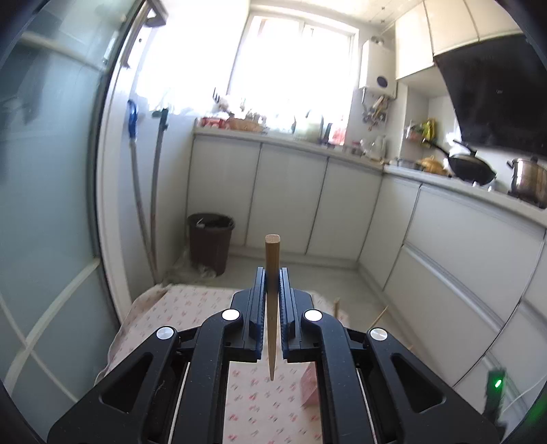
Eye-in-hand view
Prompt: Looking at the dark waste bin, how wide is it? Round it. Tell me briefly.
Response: Something like 21 centimeters.

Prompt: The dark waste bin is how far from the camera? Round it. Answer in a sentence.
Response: It's about 99 centimeters away.

